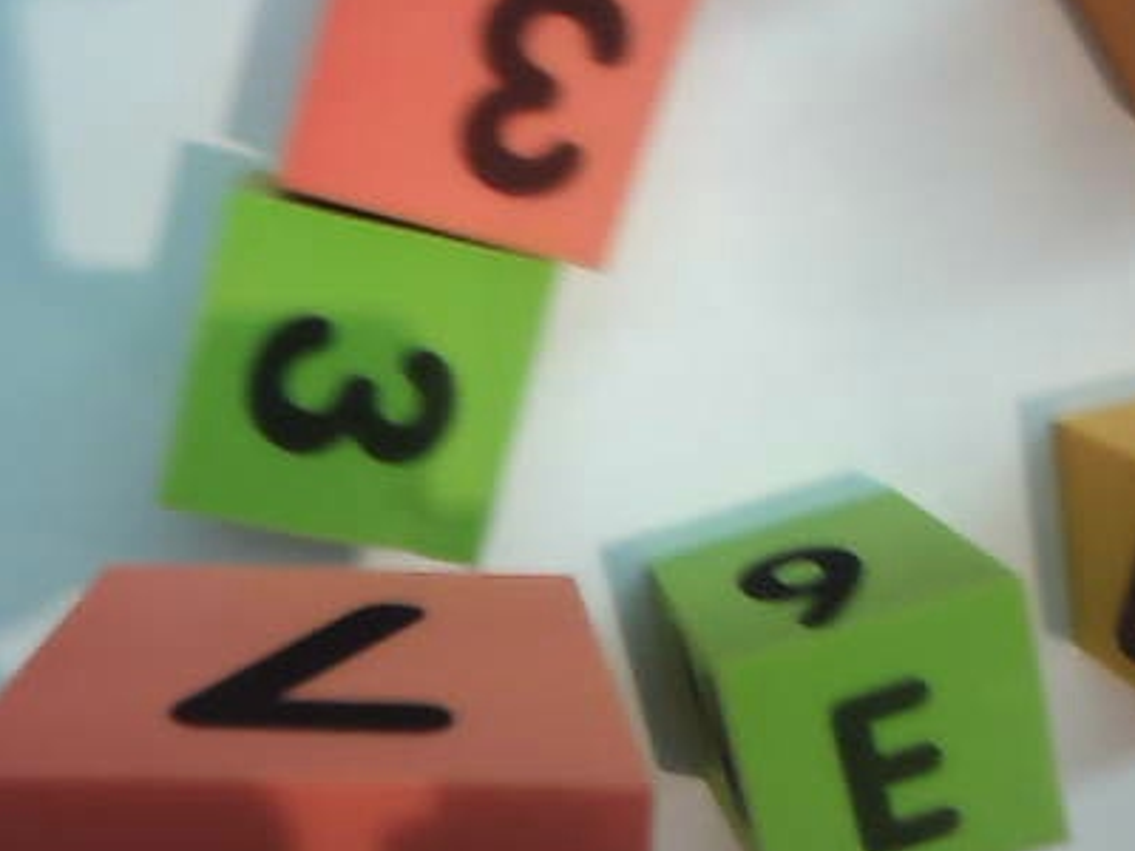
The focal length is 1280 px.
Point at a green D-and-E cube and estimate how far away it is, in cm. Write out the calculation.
Pixel: (861, 645)
Edge pixels: (716, 738), (1032, 645)
Size in the image = sqrt((1032 - 716)**2 + (738 - 645)**2) = 329 px
Actual size ~ 5.3 cm
Distance = focal length * actual size / size in the image = 1280 * 5.3 / 329 = 20.6 cm
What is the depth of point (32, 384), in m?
0.237
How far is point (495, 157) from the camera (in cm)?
18.3
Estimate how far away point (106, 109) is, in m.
0.227
